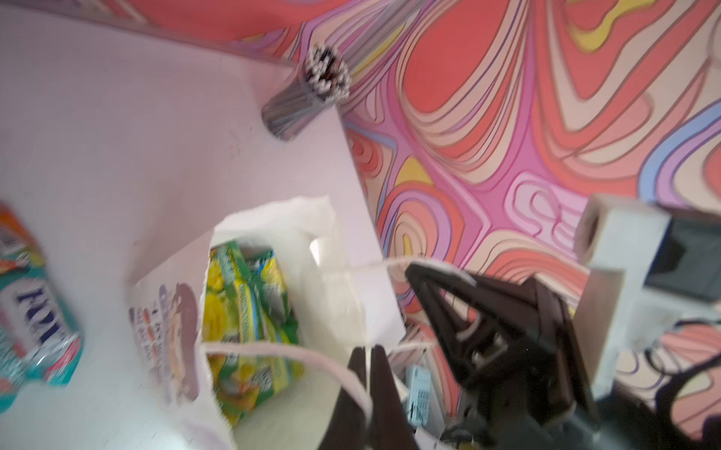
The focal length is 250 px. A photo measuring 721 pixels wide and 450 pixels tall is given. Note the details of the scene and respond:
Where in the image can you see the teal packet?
[34,330]

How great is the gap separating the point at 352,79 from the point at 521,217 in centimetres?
55.3

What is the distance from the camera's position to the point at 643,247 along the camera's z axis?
0.354 feet

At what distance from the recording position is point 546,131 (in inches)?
18.25

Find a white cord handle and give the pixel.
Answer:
[258, 345]

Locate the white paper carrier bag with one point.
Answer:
[171,334]

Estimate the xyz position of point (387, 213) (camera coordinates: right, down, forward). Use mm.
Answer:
(73, -22, 735)

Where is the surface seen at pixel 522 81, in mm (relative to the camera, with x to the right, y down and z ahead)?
(299, -244, 472)

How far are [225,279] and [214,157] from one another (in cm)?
24.8

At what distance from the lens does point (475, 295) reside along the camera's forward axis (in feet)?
0.52

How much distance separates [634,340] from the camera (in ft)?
0.40

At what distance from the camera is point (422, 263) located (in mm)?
180

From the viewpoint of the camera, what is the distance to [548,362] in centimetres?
13.8

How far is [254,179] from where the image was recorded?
1.581 feet

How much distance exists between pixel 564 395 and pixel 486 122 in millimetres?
512

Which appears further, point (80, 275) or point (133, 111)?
point (133, 111)

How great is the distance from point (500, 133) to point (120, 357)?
2.271 ft

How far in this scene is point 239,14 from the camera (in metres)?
0.47

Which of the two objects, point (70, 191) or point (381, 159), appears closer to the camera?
point (70, 191)
